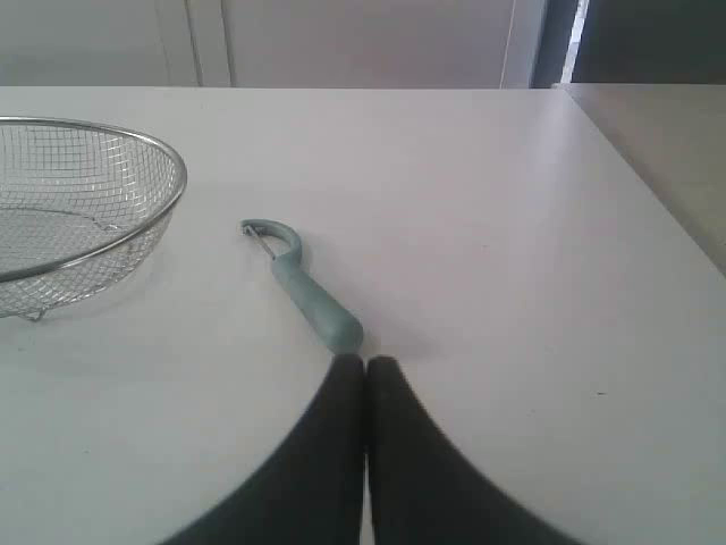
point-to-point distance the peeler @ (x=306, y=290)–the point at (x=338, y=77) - 77 cm
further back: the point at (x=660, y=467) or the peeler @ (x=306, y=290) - the peeler @ (x=306, y=290)
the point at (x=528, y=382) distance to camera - 32 cm
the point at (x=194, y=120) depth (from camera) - 62 cm
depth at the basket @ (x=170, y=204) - 35 cm
